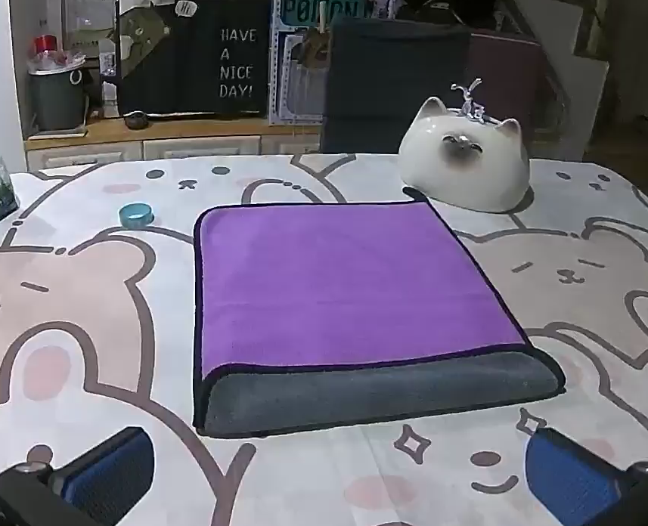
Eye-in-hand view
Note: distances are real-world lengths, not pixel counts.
**Question:** Any idea how far the spot at (x=374, y=333) is from the spot at (x=533, y=127)? Reply in plain English.
**Answer:** The distance from the spot at (x=374, y=333) to the spot at (x=533, y=127) is 235.5 cm.

**Question:** In three-dimensional space, how far apart are the spot at (x=154, y=506) and the spot at (x=481, y=314)? Reply in plain English.
**Answer:** A straight line from the spot at (x=154, y=506) to the spot at (x=481, y=314) would be 34.5 cm long.

**Question:** Of the spot at (x=374, y=333) and the spot at (x=594, y=236), which is a longer way from the camera? Reply in plain English.
**Answer:** Between the spot at (x=374, y=333) and the spot at (x=594, y=236), the object deeper in the scene is the spot at (x=594, y=236).

**Question:** The spot at (x=150, y=183) vs the spot at (x=372, y=29): is the first one farther from the camera?
**Answer:** Nope.

**Question:** Nearer to camera: the spot at (x=154, y=506), or the spot at (x=481, y=314)? Reply in plain English.
**Answer:** Of the spot at (x=154, y=506) and the spot at (x=481, y=314), the shallower in depth is the spot at (x=154, y=506).

**Question:** Determine whether the spot at (x=533, y=127) is positioned at a distance of less than 450 cm from the camera.
**Answer:** Yep.

**Question:** If you stretched a string from the spot at (x=150, y=183) straight to the spot at (x=372, y=29), how long would it be? Reply in plain English.
**Answer:** The estimated distance from the spot at (x=372, y=29) to the spot at (x=150, y=183) is 84.2 cm.

